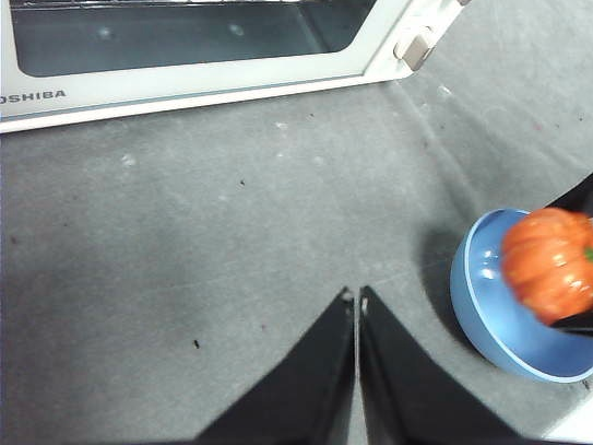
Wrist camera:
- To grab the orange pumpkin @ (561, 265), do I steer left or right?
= right
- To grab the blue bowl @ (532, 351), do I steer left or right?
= right
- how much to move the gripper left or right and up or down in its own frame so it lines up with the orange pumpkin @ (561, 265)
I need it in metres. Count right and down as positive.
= (0.129, 0.089)
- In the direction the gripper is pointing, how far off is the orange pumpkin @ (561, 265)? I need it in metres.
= 0.174
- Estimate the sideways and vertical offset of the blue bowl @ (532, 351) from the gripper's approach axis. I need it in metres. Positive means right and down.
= (0.137, 0.193)
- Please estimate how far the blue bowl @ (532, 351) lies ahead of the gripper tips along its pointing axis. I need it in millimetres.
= 219
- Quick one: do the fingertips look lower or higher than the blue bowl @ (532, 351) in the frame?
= higher
